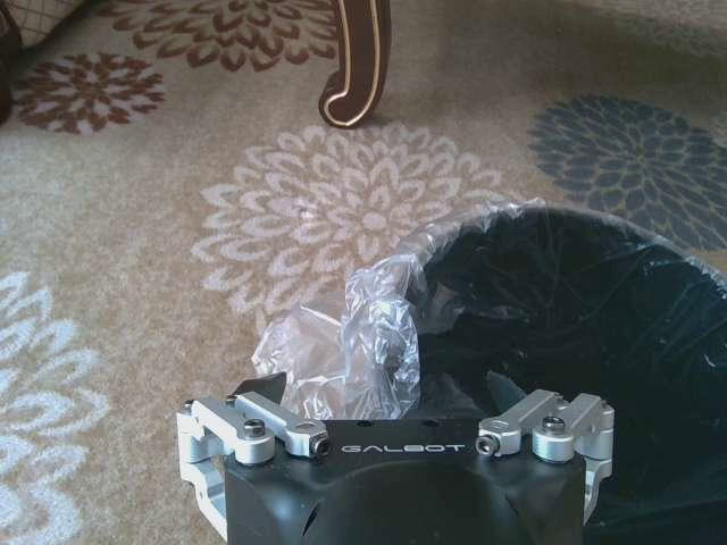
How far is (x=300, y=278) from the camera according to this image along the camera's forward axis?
53.8 centimetres

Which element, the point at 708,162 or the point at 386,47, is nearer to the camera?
the point at 386,47

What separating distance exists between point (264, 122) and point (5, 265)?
1.295ft

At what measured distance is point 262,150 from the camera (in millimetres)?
664

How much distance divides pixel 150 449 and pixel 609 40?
1.157m

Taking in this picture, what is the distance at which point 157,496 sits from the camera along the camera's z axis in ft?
1.271

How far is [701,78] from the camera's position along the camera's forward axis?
922mm

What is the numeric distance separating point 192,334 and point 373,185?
320mm

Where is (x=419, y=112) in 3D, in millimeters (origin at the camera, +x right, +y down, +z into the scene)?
(89, -281, 754)

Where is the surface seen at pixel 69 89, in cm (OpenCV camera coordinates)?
(-47.2, -30.3, 70.4)

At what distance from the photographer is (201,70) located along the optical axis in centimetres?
76.8

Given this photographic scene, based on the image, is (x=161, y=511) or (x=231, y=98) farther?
(x=231, y=98)

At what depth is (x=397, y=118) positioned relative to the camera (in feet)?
2.426

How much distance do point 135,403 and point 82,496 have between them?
8.6 cm

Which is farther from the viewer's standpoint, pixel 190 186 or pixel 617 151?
pixel 617 151

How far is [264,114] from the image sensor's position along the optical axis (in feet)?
2.346

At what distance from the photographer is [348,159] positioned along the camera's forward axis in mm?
671
